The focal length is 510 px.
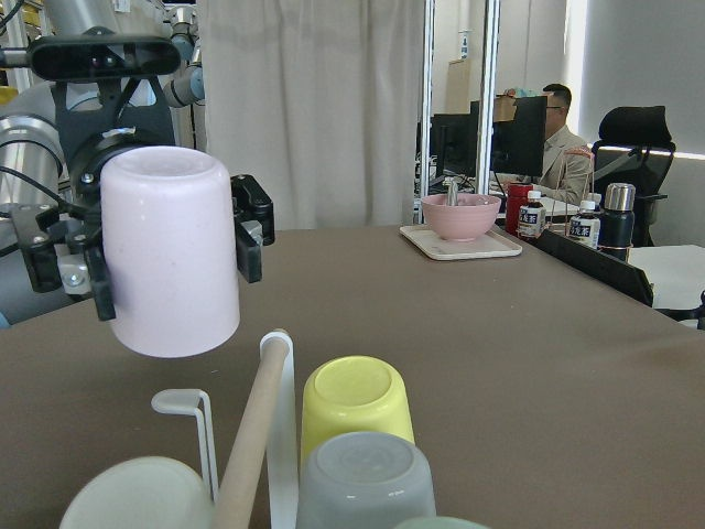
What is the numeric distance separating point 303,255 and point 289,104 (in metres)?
0.908

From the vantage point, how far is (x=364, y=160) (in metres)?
1.976

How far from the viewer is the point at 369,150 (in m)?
1.963

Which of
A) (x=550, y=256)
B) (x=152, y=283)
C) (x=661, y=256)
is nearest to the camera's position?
(x=152, y=283)

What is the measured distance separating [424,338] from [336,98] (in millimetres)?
1401

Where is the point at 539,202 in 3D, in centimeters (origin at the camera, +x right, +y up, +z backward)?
(46.2, 15.1, -127.0)

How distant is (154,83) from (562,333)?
0.623m

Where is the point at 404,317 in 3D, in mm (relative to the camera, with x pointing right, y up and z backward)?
(80, -87, -802)

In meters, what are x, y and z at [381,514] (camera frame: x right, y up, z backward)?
(0.011, -0.103, -0.209)

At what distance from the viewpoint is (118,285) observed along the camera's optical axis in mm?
286

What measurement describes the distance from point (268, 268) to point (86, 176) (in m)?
0.737

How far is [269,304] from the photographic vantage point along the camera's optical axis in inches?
34.02

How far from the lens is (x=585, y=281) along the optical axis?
954 mm

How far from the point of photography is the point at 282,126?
1898mm

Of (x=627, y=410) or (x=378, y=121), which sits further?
(x=378, y=121)

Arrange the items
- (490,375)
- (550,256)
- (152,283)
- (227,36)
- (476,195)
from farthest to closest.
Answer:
1. (227,36)
2. (476,195)
3. (550,256)
4. (490,375)
5. (152,283)

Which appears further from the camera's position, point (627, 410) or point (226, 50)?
point (226, 50)

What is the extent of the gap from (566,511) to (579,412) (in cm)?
15.6

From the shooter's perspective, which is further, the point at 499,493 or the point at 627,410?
the point at 627,410

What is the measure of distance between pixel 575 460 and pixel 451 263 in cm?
63.9

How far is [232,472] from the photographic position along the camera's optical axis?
0.200 meters

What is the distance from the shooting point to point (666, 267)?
4.355 feet

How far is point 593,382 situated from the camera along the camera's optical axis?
1.974 ft
